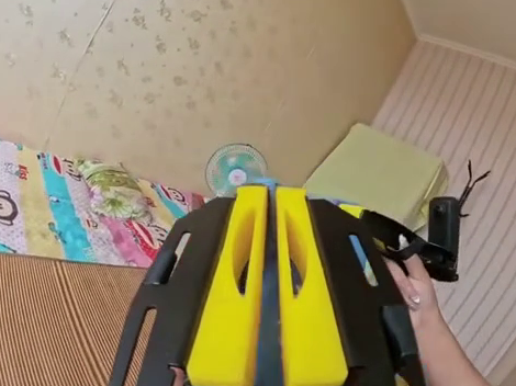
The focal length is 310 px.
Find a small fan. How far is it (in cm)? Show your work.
Location: (233, 167)
Endpoints: (206, 180), (261, 155)
Apparent size = √((261 - 206)² + (180 - 155)²) = 60 px
Physical size ≈ 34.4 cm
Distance from the camera = focal length × physical size / apparent size = 310 × 34.4 / 60 = 177.7 cm
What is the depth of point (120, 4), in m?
1.164
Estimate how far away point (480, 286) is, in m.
2.215
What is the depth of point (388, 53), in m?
2.600
